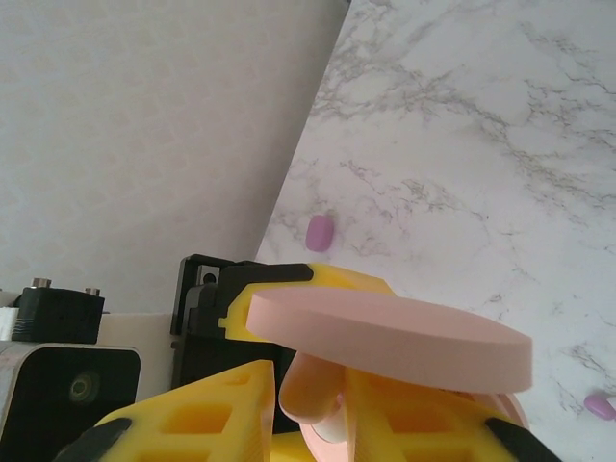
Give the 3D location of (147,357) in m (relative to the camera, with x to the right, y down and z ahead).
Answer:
(-0.060, 0.047, 0.142)

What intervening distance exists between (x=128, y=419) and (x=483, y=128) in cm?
49.0

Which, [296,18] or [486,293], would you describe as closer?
[486,293]

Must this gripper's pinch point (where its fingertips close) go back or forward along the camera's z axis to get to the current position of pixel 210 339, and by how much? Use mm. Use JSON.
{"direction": "forward", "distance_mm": 55}

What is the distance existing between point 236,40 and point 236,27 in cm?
2.2

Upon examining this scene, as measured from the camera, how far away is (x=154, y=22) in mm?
598

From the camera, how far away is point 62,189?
1.927 ft

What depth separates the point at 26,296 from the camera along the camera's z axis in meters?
0.111

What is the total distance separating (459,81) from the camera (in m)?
0.499

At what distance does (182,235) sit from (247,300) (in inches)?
25.26

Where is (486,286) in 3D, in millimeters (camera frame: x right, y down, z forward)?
(196, 58, 415)

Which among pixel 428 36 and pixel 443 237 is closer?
pixel 443 237

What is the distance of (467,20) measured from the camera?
512 millimetres

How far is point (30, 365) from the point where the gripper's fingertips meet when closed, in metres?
0.070

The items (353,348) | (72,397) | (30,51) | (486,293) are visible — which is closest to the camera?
(353,348)

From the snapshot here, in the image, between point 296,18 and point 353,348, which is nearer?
point 353,348

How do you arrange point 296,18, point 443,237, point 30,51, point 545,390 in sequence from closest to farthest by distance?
point 545,390
point 443,237
point 30,51
point 296,18

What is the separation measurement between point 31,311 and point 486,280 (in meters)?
0.415

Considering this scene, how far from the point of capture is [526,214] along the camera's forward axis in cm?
40.0

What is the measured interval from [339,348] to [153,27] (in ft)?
2.257

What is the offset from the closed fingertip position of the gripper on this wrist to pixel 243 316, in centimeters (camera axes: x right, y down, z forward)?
(-2.2, -0.8, 3.5)

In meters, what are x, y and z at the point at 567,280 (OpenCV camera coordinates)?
(0.247, 0.045, 0.359)

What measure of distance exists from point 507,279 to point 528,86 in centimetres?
22.2

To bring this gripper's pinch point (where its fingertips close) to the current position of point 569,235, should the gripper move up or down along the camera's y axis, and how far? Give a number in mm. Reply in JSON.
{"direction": "up", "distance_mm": 34}

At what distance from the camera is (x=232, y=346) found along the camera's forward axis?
151mm

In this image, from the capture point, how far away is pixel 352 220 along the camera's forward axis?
58.9 centimetres

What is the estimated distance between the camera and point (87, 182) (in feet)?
1.987
